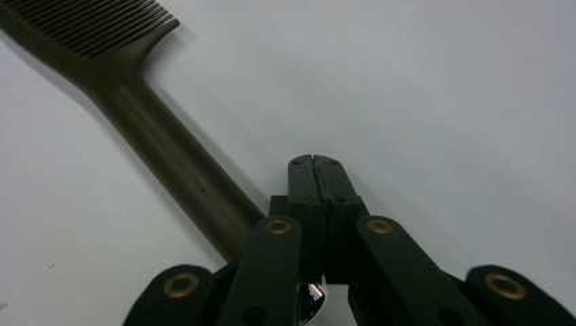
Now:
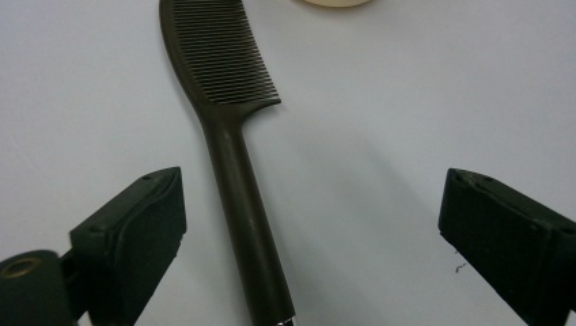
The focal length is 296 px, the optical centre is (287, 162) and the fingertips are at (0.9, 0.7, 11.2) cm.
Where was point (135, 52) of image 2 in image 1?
out of view
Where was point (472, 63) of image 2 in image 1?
out of view
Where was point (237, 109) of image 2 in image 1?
[123, 55]
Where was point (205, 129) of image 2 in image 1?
[92, 95]
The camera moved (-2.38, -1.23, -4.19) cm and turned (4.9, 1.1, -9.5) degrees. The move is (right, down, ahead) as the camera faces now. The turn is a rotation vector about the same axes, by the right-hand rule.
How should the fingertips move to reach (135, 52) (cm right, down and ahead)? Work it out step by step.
Match in image 1: out of view, so can't triangulate
Depth by eye ≈ 16.7 cm
Right of the camera ≈ -8.7 cm
Down from the camera ≈ -6.3 cm
From the fingertips = (right, down, depth) - fingertips = (-8.7, -6.3, 16.7) - (0.9, 0.7, 11.2) = (-9.6, -7.0, 5.5) cm
Between the fingers? no
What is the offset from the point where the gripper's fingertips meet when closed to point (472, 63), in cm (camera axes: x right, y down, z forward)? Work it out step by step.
Match in image 1: out of view, so can't triangulate
Depth by eye ≈ 20.4 cm
Right of the camera = (x - centre x) · depth / focal length = (472 - 287) · 20.4 / 296 = 12.7 cm
Down from the camera = (y - centre y) · depth / focal length = (63 - 162) · 20.4 / 296 = -6.8 cm
From the fingertips = (right, down, depth) - fingertips = (12.7, -6.8, 20.4) - (0.9, 0.7, 11.2) = (11.8, -7.5, 9.2) cm
Between the fingers? no
